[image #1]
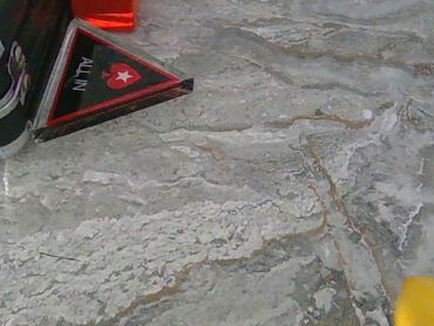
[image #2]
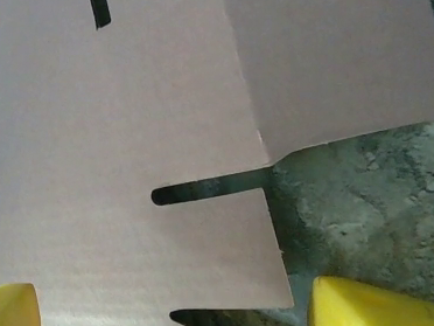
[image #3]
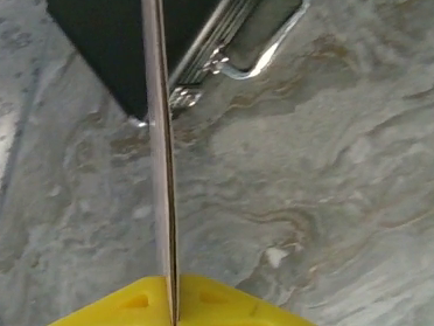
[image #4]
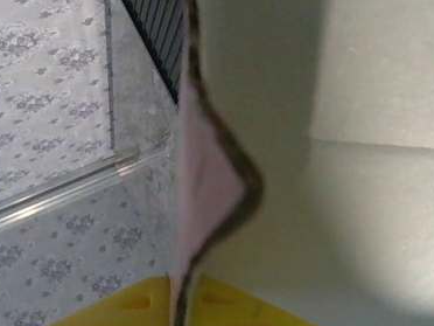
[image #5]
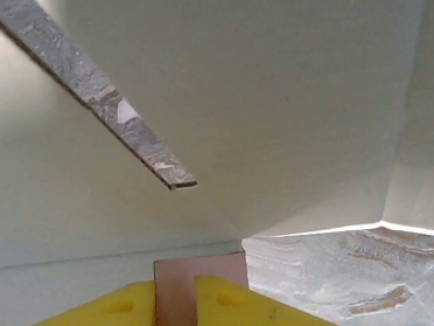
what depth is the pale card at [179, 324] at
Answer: Estimated at 94 mm.
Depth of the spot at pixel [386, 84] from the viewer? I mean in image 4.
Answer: It's 107 mm away.
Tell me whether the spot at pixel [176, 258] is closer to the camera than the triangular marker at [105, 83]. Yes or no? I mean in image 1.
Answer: Yes
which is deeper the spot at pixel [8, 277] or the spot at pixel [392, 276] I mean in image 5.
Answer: It would be the spot at pixel [392, 276].
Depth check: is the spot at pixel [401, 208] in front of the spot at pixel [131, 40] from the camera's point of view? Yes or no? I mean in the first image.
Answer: Yes
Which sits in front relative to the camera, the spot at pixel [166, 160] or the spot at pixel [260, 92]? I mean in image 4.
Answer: The spot at pixel [260, 92] is closest.
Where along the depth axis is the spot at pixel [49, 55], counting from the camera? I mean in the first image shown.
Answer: Somewhere near 180 mm.
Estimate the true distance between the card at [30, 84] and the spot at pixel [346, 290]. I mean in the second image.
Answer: ~104 mm
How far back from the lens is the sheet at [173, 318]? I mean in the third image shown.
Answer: I'd say 75 mm.
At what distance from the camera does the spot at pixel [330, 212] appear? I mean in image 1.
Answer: Roughly 176 mm.
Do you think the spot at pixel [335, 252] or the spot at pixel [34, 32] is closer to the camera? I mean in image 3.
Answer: That's the spot at pixel [335, 252].
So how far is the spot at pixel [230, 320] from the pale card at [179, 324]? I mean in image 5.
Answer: I get 23 mm.
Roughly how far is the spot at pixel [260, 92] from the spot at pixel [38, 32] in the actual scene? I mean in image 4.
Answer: It's about 436 mm.
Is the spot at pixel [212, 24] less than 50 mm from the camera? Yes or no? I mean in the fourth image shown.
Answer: No
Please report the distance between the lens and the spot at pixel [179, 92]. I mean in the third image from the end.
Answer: Estimated at 427 mm.
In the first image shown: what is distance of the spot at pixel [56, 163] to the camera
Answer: It's about 174 mm away.
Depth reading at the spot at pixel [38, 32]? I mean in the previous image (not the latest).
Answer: Close to 471 mm.
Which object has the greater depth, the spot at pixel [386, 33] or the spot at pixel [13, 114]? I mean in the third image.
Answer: The spot at pixel [13, 114] is further.
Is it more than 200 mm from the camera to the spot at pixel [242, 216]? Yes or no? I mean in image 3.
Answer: Yes
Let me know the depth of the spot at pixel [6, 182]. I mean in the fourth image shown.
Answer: The depth is 703 mm.
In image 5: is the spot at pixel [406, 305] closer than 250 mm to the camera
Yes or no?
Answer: Yes
